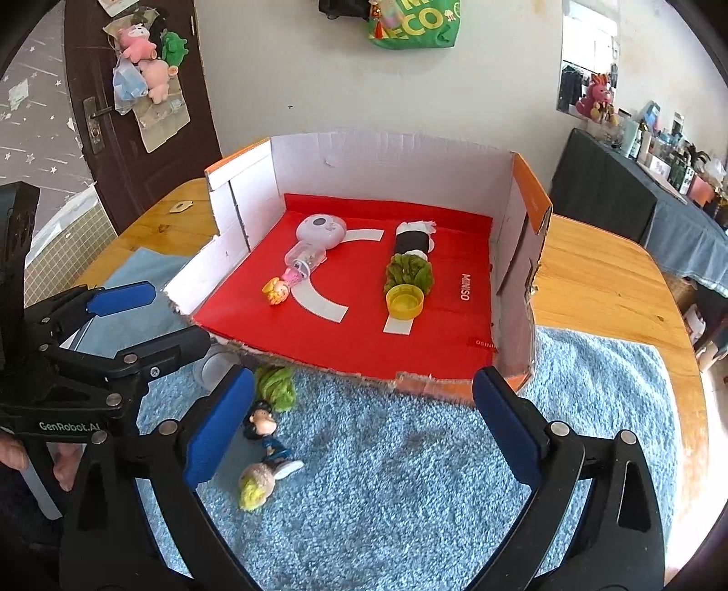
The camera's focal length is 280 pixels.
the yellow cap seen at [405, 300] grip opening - 3.0 cm
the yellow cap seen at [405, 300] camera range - 22.9 cm
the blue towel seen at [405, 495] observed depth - 13.3 cm
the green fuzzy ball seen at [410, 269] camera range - 23.4 cm
